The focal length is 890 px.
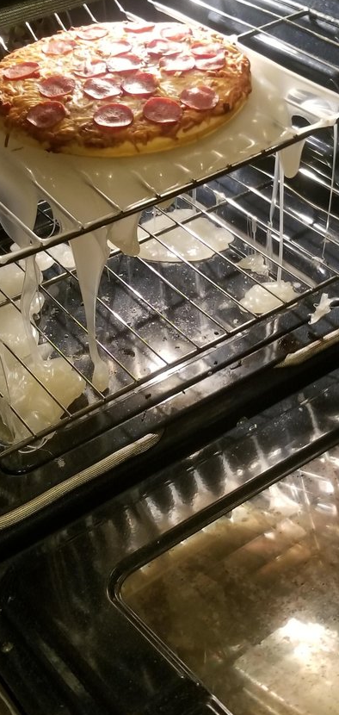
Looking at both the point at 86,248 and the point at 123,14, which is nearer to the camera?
the point at 86,248

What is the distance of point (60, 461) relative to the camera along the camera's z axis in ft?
3.69

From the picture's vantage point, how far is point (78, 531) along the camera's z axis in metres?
1.10

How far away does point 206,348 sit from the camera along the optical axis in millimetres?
1116

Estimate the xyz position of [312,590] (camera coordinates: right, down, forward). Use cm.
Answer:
(17, 28, 105)

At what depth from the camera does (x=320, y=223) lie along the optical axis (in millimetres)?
1396

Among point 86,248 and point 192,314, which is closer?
point 86,248

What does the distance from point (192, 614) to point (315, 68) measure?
767 millimetres

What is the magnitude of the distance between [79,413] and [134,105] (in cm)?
37

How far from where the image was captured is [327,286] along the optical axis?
4.20ft

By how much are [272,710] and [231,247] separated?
709mm

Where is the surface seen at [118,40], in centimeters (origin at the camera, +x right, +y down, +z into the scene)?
(-7, -41, 116)

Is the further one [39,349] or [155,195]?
[39,349]

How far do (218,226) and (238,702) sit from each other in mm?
747

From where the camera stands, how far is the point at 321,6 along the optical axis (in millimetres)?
1222

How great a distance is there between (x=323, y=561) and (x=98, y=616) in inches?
11.1

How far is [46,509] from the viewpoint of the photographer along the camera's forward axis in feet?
3.59

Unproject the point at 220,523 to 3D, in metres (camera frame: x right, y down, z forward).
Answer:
(0.06, 0.21, 1.12)

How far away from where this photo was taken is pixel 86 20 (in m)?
1.34

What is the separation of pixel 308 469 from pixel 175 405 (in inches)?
7.7

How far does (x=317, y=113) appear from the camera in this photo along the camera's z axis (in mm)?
1123
